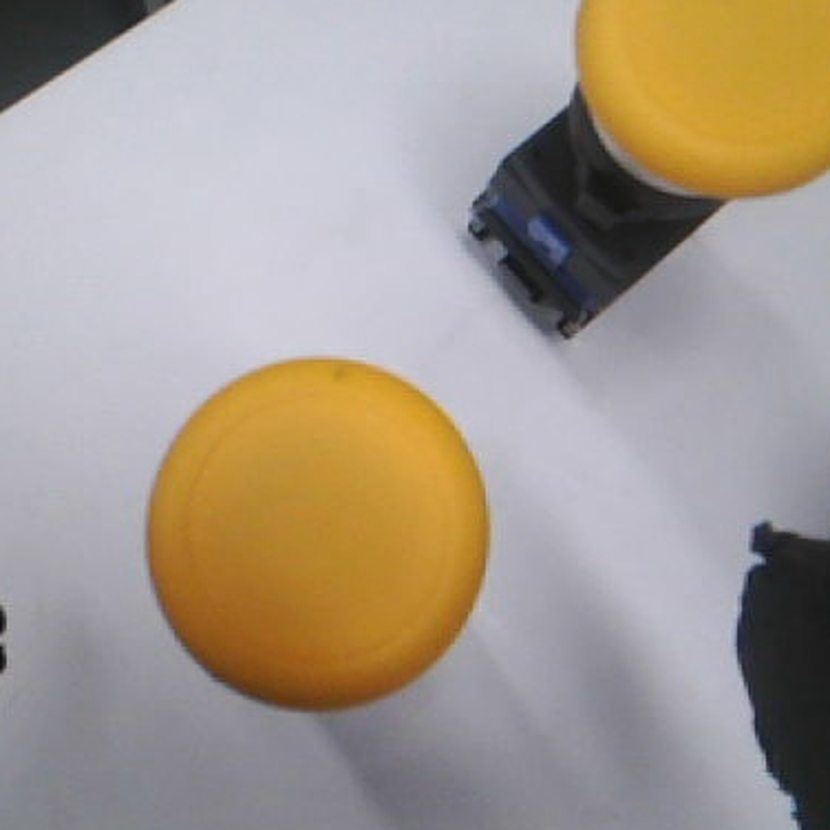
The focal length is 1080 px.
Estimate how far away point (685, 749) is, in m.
0.190
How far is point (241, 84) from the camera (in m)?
0.209
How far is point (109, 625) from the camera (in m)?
0.188
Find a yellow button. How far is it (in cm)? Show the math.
Location: (318, 533)
Edge pixels: (317, 360), (317, 707)
Apparent size = 707 - 360 = 347 px
Actual size ≈ 3.8 cm
Distance from the camera = focal length × actual size / apparent size = 1080 × 3.8 / 347 = 11.8 cm
